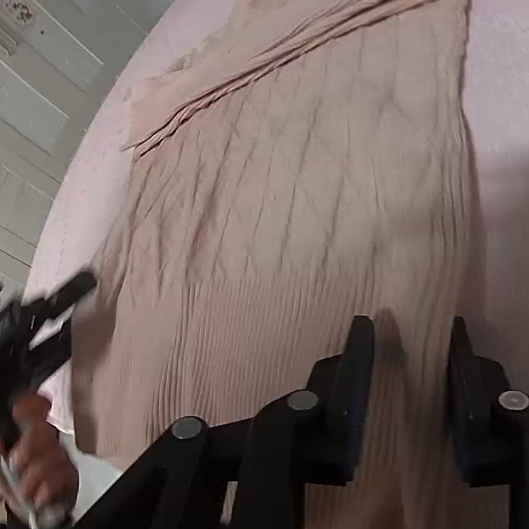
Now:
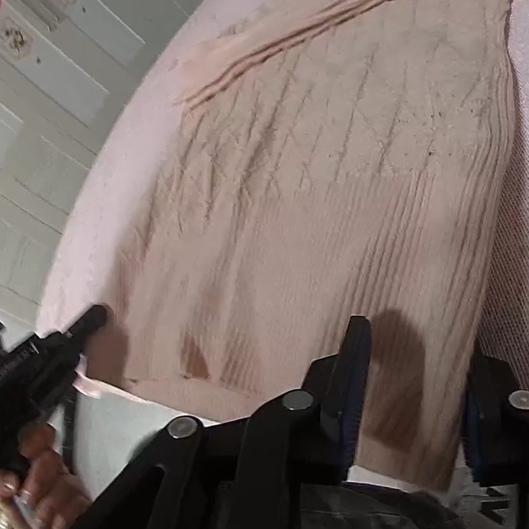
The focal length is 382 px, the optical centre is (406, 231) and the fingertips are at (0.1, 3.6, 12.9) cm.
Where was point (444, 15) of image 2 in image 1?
[393, 61]
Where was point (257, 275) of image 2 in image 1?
[212, 369]
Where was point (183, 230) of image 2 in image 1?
[136, 304]
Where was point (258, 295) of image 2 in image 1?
[217, 394]
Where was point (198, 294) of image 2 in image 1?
[158, 380]
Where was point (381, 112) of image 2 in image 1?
[324, 188]
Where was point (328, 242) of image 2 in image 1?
[279, 347]
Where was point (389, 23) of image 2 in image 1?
[334, 69]
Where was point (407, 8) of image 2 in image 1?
[353, 50]
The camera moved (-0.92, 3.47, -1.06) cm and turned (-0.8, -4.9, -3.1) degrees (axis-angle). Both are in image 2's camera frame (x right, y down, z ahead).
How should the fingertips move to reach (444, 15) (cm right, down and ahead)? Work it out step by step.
Match in image 1: (393, 61)
Lens distortion: too large to triangulate
Depth ≈ 21.3 cm
Right of the camera ≈ 2.4 cm
Down from the camera ≈ -13.6 cm
From the fingertips = (right, down, depth) − fingertips = (2.4, -13.6, 21.3) − (0.1, 3.6, 12.9) = (2.3, -17.2, 8.4) cm
Between the fingers? no
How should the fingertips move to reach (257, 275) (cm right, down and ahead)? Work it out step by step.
Match in image 1: (212, 369)
Lens distortion: too large to triangulate
Depth ≈ 18.2 cm
Right of the camera ≈ -7.5 cm
Down from the camera ≈ 2.2 cm
From the fingertips = (right, down, depth) − fingertips = (-7.5, 2.2, 18.2) − (0.1, 3.6, 12.9) = (-7.6, -1.4, 5.3) cm
Between the fingers? no
